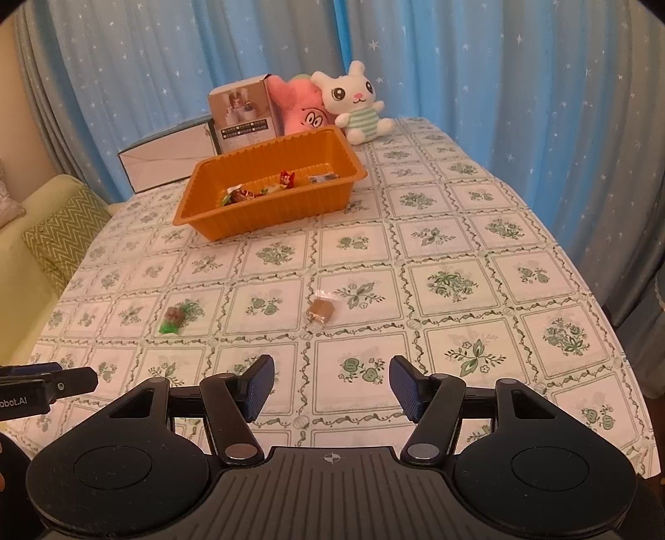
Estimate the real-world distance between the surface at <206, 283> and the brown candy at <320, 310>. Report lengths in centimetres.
Around 17 centimetres
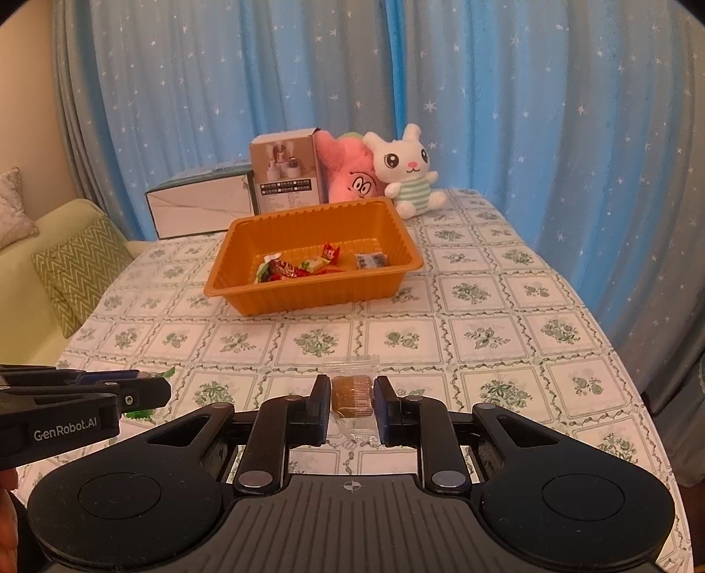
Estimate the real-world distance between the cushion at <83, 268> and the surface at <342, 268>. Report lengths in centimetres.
Around 114 centimetres
